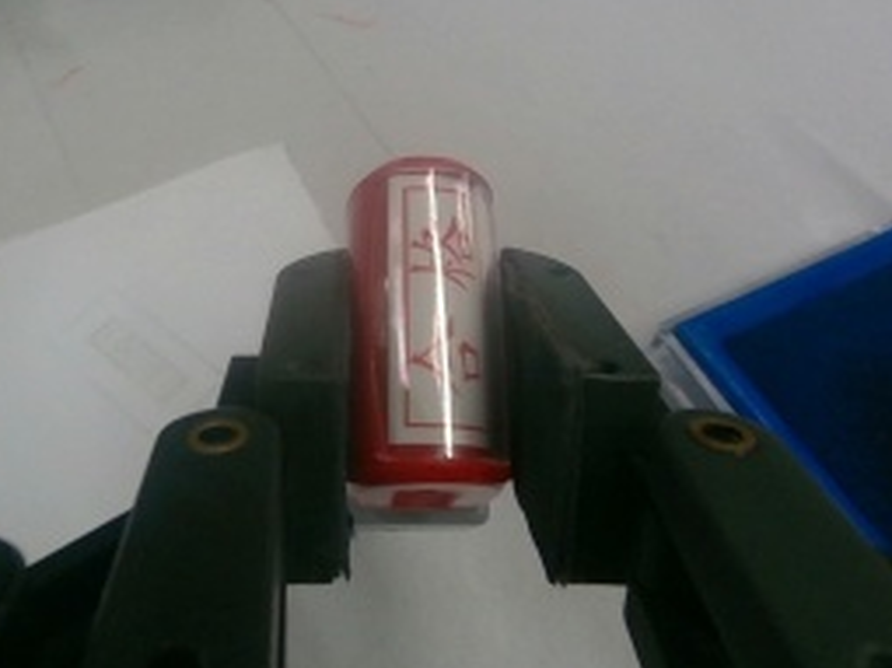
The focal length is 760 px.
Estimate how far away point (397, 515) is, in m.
0.094
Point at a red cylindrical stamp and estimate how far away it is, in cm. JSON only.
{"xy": [432, 470], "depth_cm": 8.5}
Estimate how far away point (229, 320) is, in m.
0.205
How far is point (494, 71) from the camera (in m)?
0.264
